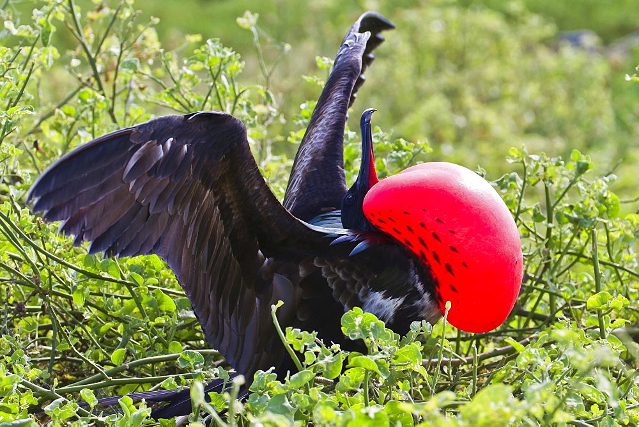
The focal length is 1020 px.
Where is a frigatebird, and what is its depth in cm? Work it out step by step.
Location: (287, 242)
Edges: (34, 185), (521, 261)
Size in the image = √((521 - 34)² + (261 - 185)²) = 493 px
Actual size ≈ 63.0 cm
Distance from the camera = focal length × actual size / size in the image = 1020 × 63.0 / 493 = 130.3 cm
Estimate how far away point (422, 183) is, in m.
1.309
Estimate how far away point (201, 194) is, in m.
1.245
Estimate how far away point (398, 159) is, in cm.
162.0
